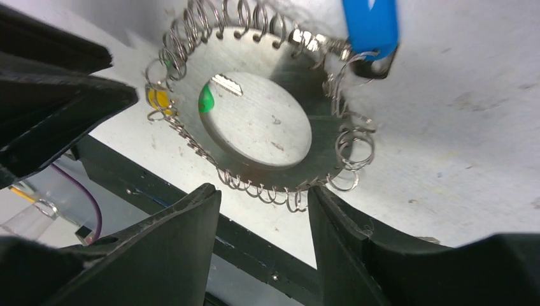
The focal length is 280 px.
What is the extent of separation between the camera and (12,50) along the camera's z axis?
15.4 centimetres

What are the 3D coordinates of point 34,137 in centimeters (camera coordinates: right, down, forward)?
(-12.3, -0.8, 14.4)

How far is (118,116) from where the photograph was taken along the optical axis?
28.0cm

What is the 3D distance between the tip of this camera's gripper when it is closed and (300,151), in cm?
6.4

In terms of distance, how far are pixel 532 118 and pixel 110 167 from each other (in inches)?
16.70

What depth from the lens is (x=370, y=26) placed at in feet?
0.409

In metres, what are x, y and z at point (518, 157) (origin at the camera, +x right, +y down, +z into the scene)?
(0.128, 0.002, 0.140)

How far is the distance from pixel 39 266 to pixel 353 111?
15.5 centimetres

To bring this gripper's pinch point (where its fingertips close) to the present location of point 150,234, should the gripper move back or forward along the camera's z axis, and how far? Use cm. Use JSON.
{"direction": "back", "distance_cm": 7.4}

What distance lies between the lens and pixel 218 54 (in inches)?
6.74

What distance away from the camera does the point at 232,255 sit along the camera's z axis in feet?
1.322

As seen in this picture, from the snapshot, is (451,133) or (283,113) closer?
(451,133)

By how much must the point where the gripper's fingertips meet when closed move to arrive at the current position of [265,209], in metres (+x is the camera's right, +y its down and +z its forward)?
(0.001, 0.040, 0.133)

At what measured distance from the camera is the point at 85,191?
497 millimetres

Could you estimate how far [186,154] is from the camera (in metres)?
0.276

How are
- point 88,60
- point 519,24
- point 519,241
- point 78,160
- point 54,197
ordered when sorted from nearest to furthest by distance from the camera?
point 519,241 → point 519,24 → point 88,60 → point 78,160 → point 54,197

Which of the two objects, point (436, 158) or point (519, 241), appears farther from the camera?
point (436, 158)

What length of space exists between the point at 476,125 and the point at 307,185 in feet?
0.396

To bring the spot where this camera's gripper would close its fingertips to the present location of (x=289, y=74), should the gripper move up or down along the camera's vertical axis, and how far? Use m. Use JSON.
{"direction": "up", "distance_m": 0.064}

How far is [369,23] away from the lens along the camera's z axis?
125mm

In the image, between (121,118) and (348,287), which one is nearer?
(348,287)

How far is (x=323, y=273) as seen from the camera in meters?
0.108

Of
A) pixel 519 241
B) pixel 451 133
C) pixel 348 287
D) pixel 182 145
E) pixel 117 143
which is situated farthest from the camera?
pixel 117 143

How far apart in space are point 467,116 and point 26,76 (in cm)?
20.9

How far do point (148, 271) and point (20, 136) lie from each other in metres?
0.129

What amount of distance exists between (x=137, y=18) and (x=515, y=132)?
0.752 ft

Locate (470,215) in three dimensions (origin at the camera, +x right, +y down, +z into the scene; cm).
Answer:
(13.2, 4.1, 17.8)
